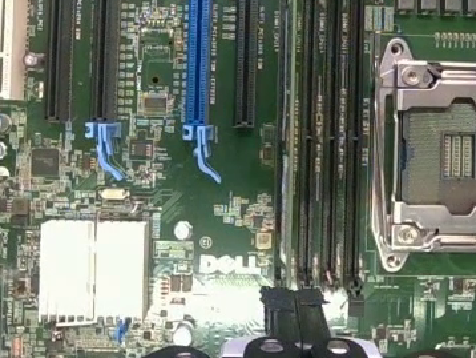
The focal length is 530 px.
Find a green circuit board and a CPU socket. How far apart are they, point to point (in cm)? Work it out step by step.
Green circuit board: pixel (459, 304), depth: about 23.3 cm
CPU socket: pixel (462, 184), depth: about 23.1 cm
Offset across the image: about 5.4 cm
Depth offset = 23.3 - 23.1 = 0.2 cm
Total distance = sqrt(offset across the image^2 + depth offset^2) = sqrt(5.4^2 + 0.2^2) = 5.4 cm
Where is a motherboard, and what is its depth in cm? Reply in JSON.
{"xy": [338, 59], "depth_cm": 23.3}
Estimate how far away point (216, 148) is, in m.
0.232
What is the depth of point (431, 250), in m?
0.229
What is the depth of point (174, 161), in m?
0.231
